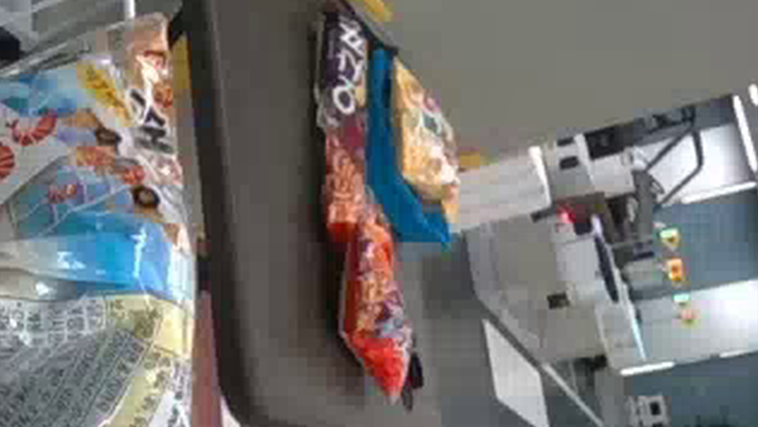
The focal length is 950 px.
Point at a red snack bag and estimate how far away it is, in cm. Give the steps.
Pixel: (375, 325)
Endpoints: (355, 232), (390, 398)
Size in pixels = √((390 − 355)² + (398 − 232)²) = 170 px
True size ≈ 23.0 cm
Distance from the camera = focal length × true size / size in pixels = 950 × 23.0 / 170 = 128.5 cm
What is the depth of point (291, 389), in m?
1.052
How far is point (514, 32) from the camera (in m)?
1.772
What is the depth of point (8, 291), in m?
0.177
